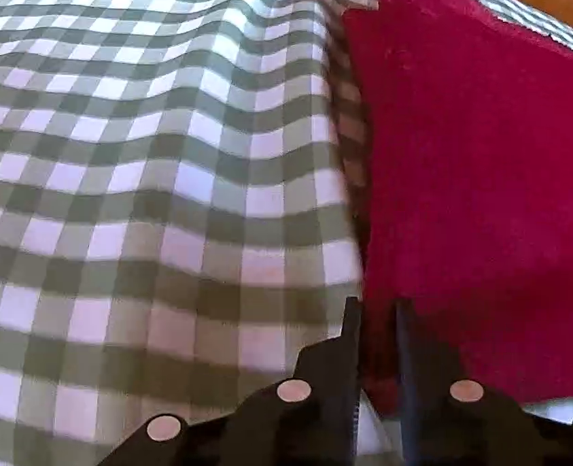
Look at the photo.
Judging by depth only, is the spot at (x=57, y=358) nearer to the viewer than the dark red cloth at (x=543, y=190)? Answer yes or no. yes
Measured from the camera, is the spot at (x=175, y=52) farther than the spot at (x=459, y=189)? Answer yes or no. yes
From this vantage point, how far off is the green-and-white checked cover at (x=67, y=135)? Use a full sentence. The green-and-white checked cover at (x=67, y=135) sits 163 mm from the camera.
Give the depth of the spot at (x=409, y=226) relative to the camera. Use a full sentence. From where the picture was taken, the spot at (x=409, y=226) is about 143 mm away.
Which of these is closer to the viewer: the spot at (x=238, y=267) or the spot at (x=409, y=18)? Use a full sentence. Looking at the spot at (x=238, y=267) and the spot at (x=409, y=18), what sits nearer the lens is the spot at (x=238, y=267).
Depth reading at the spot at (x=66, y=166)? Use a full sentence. Relative to the camera, the spot at (x=66, y=166) sits at a depth of 154 mm.
